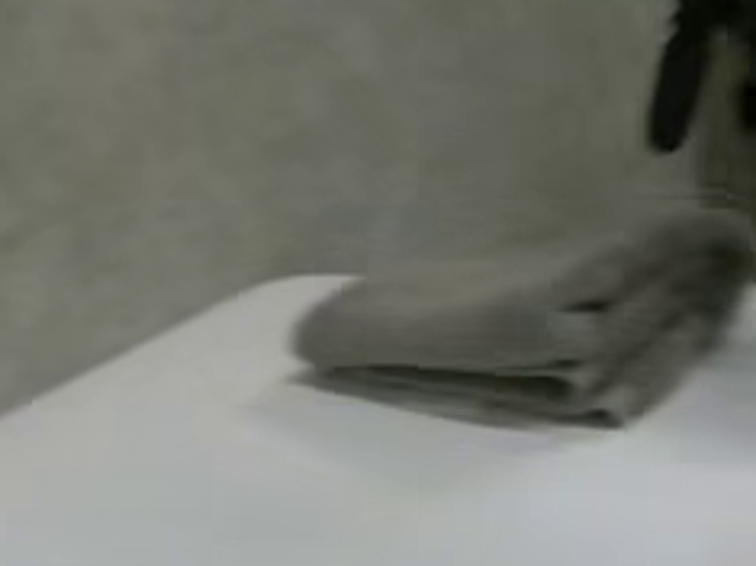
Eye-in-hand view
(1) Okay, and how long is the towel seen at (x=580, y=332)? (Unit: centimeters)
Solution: 22.9 cm or so.
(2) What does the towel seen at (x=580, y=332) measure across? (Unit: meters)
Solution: Something like 0.084 m.
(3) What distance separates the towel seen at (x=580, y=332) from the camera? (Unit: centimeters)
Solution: Roughly 61.6 cm from the viewpoint.
